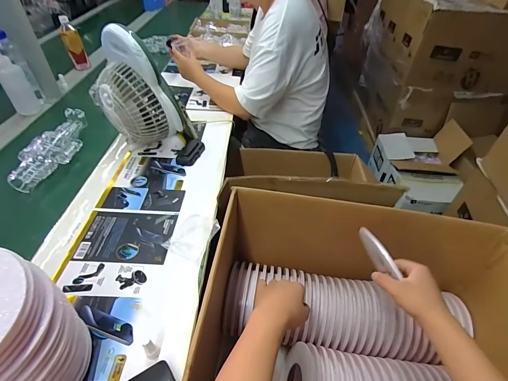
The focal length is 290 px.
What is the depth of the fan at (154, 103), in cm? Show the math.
Edge pixels: (104, 26), (189, 166)
Real size ≈ 42.0 cm
Size in pixels = sqrt((189 - 104)^2 + (166 - 26)^2) = 164 px
Distance from the camera = focal length * real size / size in pixels = 290 * 42.0 / 164 = 74.3 cm
